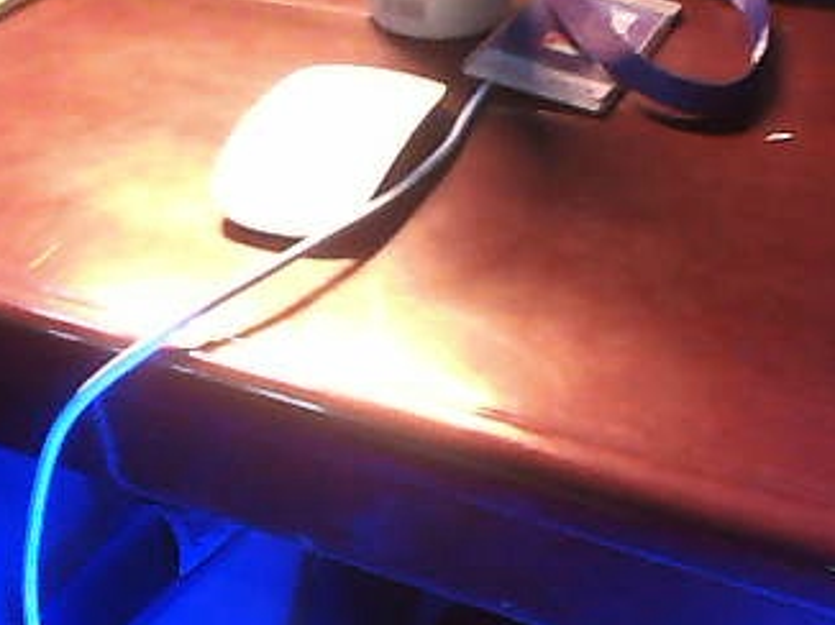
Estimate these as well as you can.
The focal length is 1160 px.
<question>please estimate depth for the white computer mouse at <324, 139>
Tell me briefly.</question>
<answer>Looks like 404 millimeters.</answer>
